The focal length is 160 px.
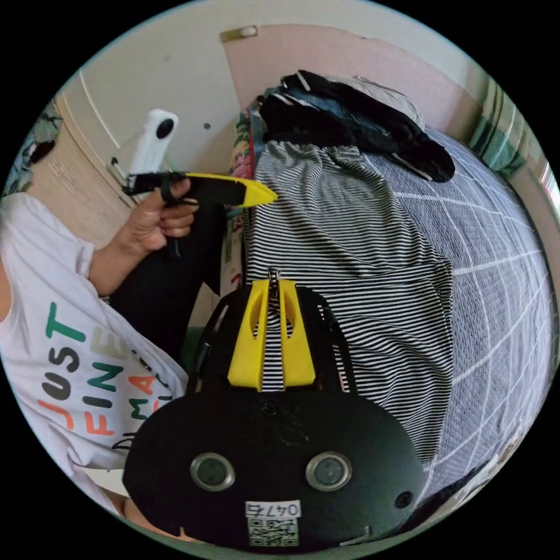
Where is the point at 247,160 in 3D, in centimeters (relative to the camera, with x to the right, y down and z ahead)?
(-7.8, -28.9, 31.4)

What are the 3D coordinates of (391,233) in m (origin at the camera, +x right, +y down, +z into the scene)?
(0.162, -0.075, 0.201)

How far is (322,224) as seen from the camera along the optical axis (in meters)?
0.22

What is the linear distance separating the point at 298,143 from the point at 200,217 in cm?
23.3

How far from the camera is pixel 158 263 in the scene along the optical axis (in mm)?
225

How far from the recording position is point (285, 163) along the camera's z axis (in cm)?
24.3

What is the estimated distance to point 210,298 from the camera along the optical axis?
716 millimetres

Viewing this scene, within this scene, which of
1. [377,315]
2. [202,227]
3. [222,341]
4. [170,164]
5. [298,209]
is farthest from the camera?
[170,164]

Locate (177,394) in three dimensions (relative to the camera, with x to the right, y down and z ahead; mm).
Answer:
(-198, 208, 234)

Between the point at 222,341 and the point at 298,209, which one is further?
the point at 298,209

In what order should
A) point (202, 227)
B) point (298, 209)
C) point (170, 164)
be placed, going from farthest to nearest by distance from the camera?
point (170, 164) → point (202, 227) → point (298, 209)

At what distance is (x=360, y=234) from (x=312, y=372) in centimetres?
20.6

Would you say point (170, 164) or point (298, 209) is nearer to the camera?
point (298, 209)

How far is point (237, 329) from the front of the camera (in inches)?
3.14

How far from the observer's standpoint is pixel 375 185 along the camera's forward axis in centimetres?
23.2

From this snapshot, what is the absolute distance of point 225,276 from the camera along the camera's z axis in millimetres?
253

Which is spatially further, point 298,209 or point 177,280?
point 177,280

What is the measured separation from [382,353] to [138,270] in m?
0.37

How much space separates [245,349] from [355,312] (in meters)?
0.15

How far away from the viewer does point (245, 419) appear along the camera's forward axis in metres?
0.04

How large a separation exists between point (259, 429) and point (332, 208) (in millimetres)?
262

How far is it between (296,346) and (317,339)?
1.1 centimetres

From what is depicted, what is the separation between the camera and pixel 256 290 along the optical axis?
0.11m
